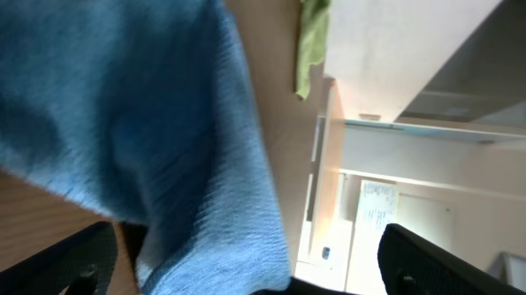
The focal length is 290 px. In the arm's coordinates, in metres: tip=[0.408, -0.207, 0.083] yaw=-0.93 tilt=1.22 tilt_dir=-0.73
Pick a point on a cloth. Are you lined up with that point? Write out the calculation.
Cloth: at (108, 113)
Going straight down, the gripper lands at: (49, 191)
Gap right in the image ~ 0.034 m
Gap up in the image ~ 0.030 m
Image right, in the arm's axes = (cos(yaw), sin(yaw)) = (cos(-0.93), sin(-0.93)) = (0.598, -0.802)
Image up, in the arm's axes = (-sin(yaw), cos(yaw)) = (0.802, 0.598)
Move = gap right * image right + gap up * image up = 0.034 * (0.598, -0.802) + 0.030 * (0.802, 0.598) = (0.044, -0.009) m
Goal = tip + move = (0.408, -0.207) + (0.044, -0.009) = (0.452, -0.216) m
Distance to move = sqrt(0.044**2 + (-0.009)**2) = 0.045 m
Lined up (within 0.02 m)? 0.045 >= 0.02, so no
